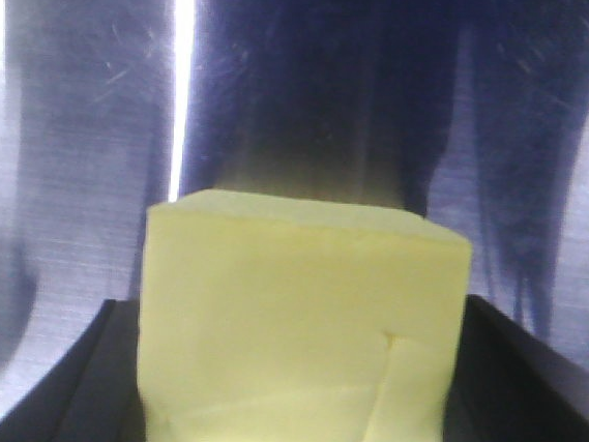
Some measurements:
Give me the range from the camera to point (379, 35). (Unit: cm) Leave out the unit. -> 13.2
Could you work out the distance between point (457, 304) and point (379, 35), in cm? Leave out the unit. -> 7.9
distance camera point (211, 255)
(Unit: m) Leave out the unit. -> 0.082
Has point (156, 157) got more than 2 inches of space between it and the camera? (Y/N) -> Y
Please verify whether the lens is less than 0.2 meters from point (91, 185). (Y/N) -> Y
